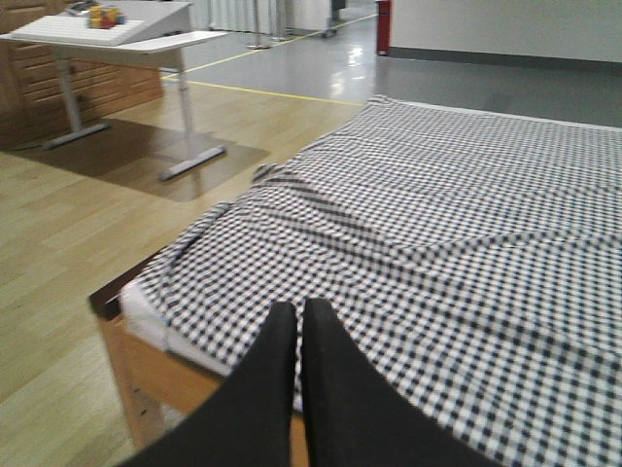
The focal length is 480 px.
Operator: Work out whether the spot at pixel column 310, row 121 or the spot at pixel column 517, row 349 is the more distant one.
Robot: The spot at pixel column 310, row 121 is further away.
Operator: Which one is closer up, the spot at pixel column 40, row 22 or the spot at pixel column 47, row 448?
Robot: The spot at pixel column 47, row 448, by the look of it.
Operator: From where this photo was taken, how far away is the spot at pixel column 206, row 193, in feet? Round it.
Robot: The spot at pixel column 206, row 193 sits about 8 ft away.
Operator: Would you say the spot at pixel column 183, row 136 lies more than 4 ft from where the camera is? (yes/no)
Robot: yes
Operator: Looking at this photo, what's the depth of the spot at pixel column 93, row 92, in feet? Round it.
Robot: Estimated at 11 ft.
